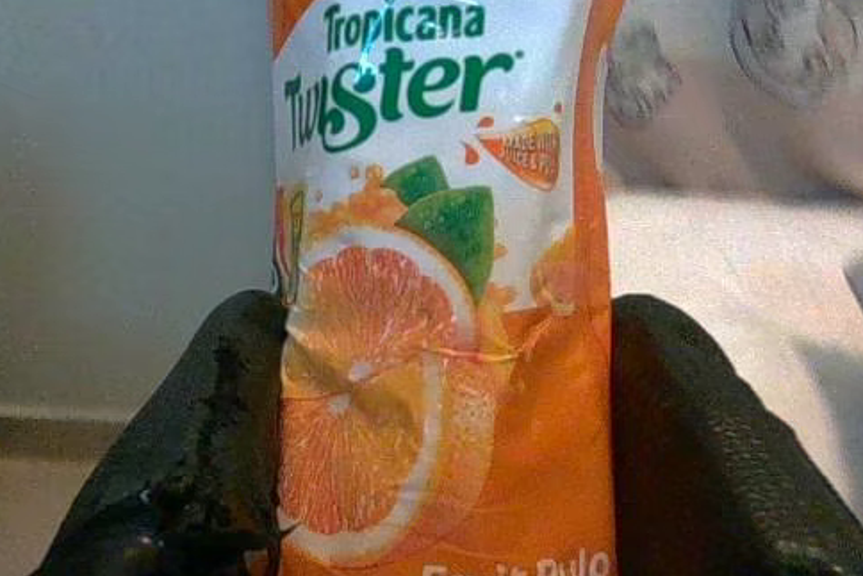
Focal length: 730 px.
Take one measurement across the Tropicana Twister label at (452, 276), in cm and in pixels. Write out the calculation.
True size: about 3.9 cm
Edges: (280, 276), (608, 276)
Apparent size = 608 - 280 = 328 px
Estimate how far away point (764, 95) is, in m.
0.490
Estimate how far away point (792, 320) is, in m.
0.412
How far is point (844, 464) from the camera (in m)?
0.335
